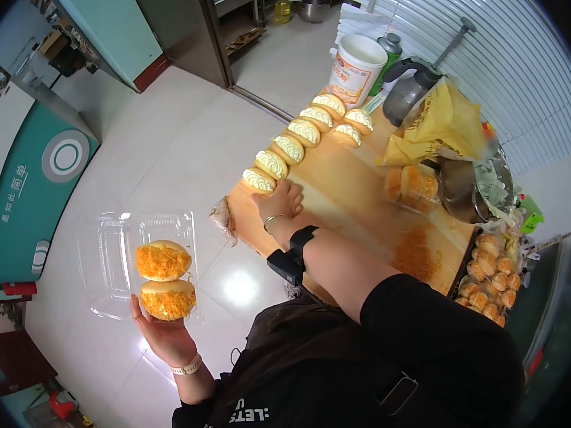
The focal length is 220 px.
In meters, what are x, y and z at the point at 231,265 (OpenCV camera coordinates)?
(-0.321, 0.309, 1.258)

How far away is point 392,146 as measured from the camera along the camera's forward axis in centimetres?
52.9

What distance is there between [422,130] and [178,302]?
1.919ft

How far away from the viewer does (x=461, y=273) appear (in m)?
0.533

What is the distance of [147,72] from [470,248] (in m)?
2.415

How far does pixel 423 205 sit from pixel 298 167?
376mm

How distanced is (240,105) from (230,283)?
3.908 feet

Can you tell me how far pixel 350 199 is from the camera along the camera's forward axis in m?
0.582

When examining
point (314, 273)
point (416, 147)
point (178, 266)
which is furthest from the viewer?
point (416, 147)

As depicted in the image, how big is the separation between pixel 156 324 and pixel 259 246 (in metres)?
0.311

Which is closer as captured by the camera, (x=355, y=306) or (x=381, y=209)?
(x=355, y=306)

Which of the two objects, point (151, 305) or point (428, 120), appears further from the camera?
point (428, 120)

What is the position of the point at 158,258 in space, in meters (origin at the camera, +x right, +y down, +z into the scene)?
(-0.185, 0.066, 0.278)

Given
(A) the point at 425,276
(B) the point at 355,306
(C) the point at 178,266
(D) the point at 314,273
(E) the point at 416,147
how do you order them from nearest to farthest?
(B) the point at 355,306 < (C) the point at 178,266 < (D) the point at 314,273 < (E) the point at 416,147 < (A) the point at 425,276

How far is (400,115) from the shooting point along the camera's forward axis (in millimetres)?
548

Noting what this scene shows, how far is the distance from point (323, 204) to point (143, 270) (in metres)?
0.447

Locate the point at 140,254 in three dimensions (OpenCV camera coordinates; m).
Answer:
(-0.220, 0.063, 0.277)

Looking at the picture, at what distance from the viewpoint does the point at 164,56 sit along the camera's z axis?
4.399ft

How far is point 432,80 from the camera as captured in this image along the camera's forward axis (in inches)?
15.38

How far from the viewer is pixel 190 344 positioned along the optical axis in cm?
29.5

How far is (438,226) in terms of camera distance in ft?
1.858

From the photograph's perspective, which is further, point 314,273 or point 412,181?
point 412,181

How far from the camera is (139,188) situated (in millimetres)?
1212
